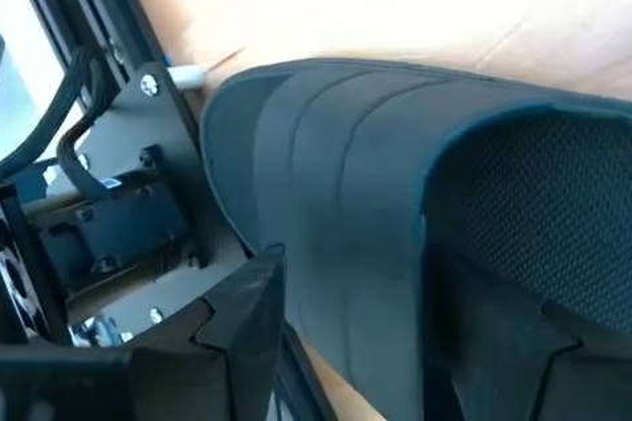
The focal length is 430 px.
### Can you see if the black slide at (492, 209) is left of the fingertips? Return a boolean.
false

